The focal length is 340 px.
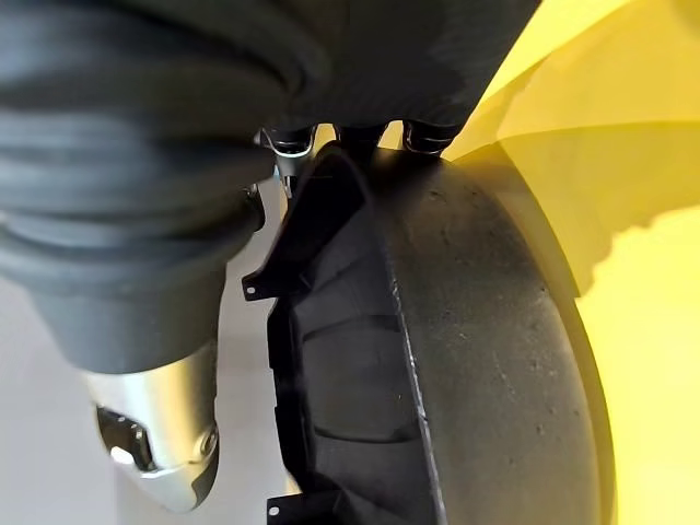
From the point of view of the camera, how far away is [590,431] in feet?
0.293

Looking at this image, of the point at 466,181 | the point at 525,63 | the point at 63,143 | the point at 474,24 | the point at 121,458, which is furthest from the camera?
the point at 525,63

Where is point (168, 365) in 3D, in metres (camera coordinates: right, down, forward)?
(-0.035, 0.018, 0.073)

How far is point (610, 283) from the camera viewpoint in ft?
0.405

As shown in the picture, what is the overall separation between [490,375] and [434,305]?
0.021m

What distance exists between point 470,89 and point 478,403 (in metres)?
0.075

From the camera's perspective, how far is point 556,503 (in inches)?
3.05

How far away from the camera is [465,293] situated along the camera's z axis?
0.300 feet

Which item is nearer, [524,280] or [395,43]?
[395,43]

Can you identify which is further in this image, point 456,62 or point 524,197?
point 524,197

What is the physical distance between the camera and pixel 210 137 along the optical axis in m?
0.053

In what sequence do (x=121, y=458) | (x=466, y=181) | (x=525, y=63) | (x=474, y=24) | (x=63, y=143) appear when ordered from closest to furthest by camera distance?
(x=63, y=143)
(x=474, y=24)
(x=121, y=458)
(x=466, y=181)
(x=525, y=63)

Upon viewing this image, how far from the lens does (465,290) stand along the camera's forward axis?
92mm

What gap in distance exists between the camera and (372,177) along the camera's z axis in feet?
0.340

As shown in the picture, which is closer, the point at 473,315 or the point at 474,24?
the point at 474,24

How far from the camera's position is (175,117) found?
4.7cm

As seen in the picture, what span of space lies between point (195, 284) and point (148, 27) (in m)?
0.039

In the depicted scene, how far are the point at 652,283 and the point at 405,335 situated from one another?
9.4 centimetres

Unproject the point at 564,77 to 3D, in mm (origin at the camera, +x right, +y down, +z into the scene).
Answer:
(88, -77, 132)

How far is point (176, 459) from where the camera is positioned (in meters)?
0.091

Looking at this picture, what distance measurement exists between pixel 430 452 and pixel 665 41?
140mm

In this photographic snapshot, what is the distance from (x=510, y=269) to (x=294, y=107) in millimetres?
74

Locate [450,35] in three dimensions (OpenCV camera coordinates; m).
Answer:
(0.022, -0.046, 0.066)
